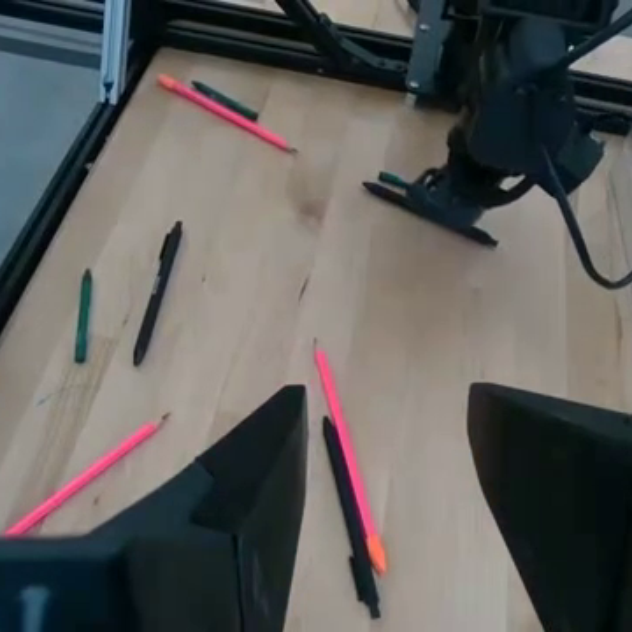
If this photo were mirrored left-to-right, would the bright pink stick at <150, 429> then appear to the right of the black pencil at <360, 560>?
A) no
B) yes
B)
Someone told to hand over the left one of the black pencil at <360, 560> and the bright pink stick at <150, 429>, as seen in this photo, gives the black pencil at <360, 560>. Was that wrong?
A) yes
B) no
A)
